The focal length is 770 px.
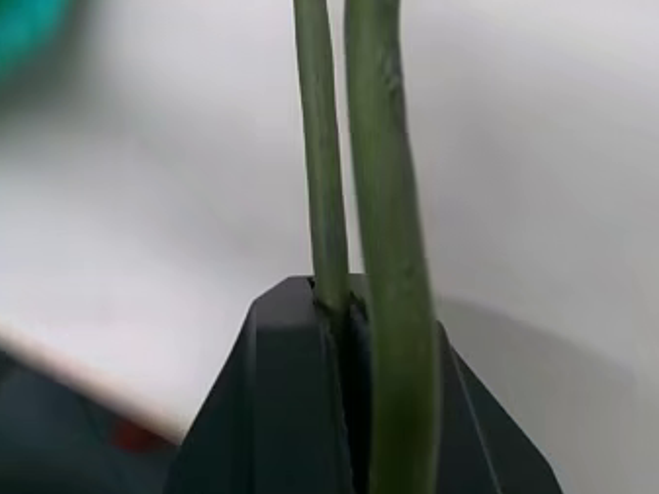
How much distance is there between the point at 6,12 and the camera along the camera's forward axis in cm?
10.1

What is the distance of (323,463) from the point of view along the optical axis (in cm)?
6.4

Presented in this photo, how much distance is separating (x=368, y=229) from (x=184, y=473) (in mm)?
25

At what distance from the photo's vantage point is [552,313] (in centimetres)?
9.9

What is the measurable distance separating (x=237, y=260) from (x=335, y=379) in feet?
0.114

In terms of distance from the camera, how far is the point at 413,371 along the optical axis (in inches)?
2.53

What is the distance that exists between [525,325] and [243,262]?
3.6 centimetres

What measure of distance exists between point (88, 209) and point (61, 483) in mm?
754

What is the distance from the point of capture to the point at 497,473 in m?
0.067

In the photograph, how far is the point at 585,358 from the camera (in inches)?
3.93

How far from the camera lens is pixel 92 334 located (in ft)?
0.337

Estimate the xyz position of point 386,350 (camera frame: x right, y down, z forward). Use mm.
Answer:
(5, 8, 64)

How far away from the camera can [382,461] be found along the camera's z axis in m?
0.064

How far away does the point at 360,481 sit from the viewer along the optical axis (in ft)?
0.224

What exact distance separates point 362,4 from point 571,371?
0.194 ft

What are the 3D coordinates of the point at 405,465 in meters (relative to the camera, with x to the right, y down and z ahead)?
(0.006, 0.018, 0.064)

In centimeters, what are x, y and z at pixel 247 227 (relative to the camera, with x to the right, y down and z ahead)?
(-1.1, -0.3, 10.2)
